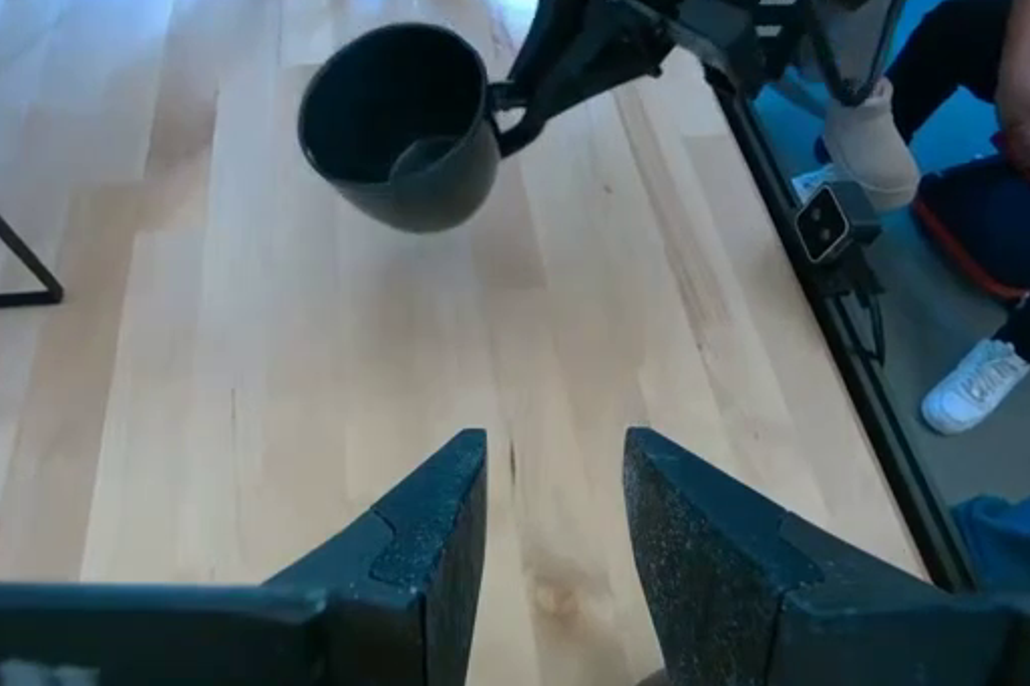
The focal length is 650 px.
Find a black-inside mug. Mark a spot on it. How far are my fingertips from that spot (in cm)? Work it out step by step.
Where the fingertips would meet: at (553, 452), depth: about 11.0 cm
Black-inside mug: at (399, 131), depth: about 40.6 cm
Forward = object depth - fingertip depth = 40.6 - 11.0 = 29.6 cm
Right of the fingertips: about -6.8 cm
Down from the fingertips: about -14.8 cm
Distance = sqrt(forward^2 + right^2 + down^2) = sqrt(29.6^2 + (-6.8)^2 + (-14.8)^2) = 33.8 cm
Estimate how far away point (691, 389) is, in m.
0.426
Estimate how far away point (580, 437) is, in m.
0.403
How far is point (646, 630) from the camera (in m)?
0.349
